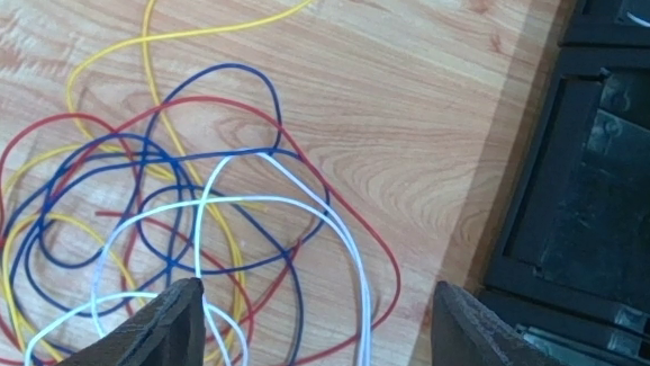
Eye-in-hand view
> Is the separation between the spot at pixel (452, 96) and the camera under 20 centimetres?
No.
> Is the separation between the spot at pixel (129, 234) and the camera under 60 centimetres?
Yes.
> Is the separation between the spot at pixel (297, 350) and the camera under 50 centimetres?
Yes.
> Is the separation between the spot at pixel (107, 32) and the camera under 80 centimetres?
Yes.
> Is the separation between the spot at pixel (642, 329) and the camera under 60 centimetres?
Yes.
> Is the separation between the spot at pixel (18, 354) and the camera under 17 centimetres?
No.
